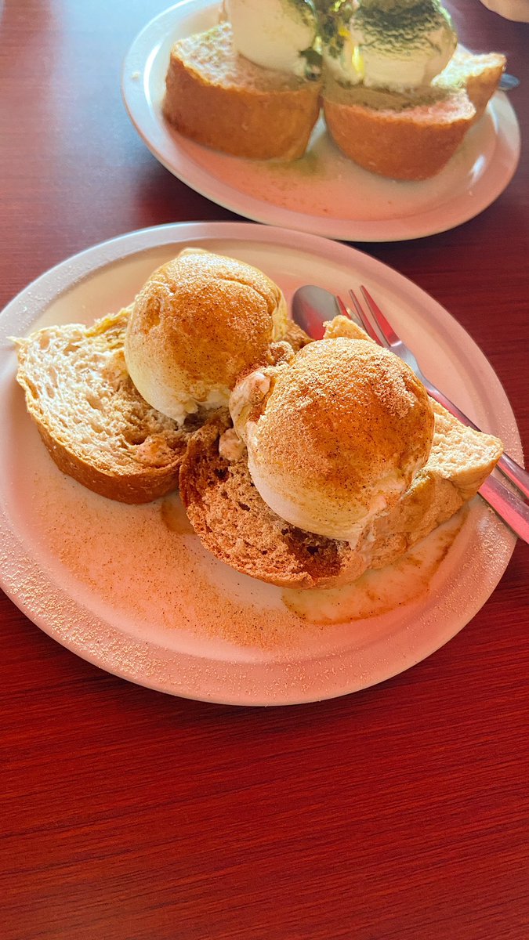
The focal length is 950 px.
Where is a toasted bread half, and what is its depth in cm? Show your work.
Pixel: (318, 554)
Edge pixels: (194, 526), (476, 489)
Span in the image = √((476 - 194)² + (526 - 489)²) = 284 px
Real span ≈ 11.5 cm
Distance from the camera = focal length · real span / span in the image = 950 · 11.5 / 284 = 38.5 cm
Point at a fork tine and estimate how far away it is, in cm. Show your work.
Pixel: (379, 318)
Edge pixels: (360, 283), (393, 342)
Span in the image = √((393 - 360)² + (342 - 283)²) = 68 px
Real span ≈ 3.3 cm
Distance from the camera = focal length · real span / span in the image = 950 · 3.3 / 68 = 46.1 cm
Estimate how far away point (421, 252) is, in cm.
53.9
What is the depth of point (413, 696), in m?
0.375
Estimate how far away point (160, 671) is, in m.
0.349
